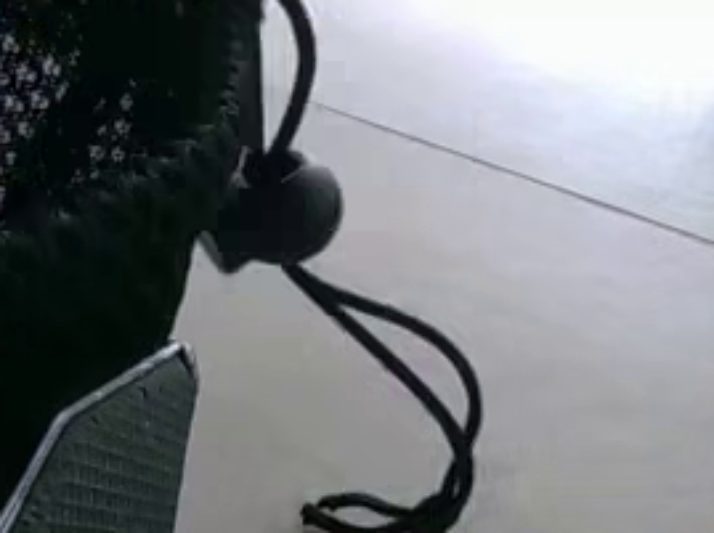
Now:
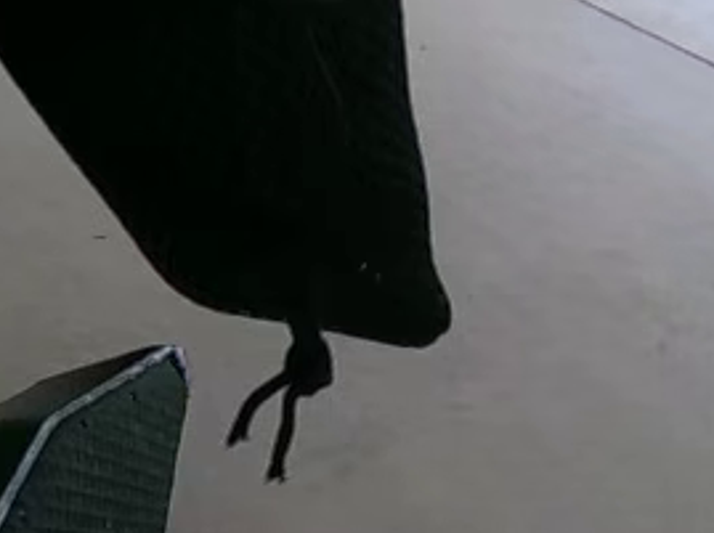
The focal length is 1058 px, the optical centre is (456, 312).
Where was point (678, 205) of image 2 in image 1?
[554, 384]
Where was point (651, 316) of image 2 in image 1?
out of view
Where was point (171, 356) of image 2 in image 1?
on the gripper
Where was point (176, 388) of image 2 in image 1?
on the gripper
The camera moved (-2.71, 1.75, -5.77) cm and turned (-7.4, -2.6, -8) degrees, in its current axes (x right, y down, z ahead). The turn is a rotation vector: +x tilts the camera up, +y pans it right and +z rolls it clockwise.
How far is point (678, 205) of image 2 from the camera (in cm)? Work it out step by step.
In image 1: (554, 384)
Lens distortion: small
Without the rotation = (554, 384) rotated by (7.4, 2.6, 8) degrees = (601, 264)
Parallax in x = 601 - 678 = -77 px
Pixels from centre = 601 - 456 = 145 px
Depth = (focal length * move right - pixels from centre * move ahead) / parallax = (1058 * (-2.71) - 145 * (-5.77)) / (-77) = (-2867.18 - (-836.65)) / (-77) = -2030.53 / (-77) = 26.4 cm
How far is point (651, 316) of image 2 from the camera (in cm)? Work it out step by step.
In image 1: out of view, so can't triangulate
Depth by eye: about 23.1 cm
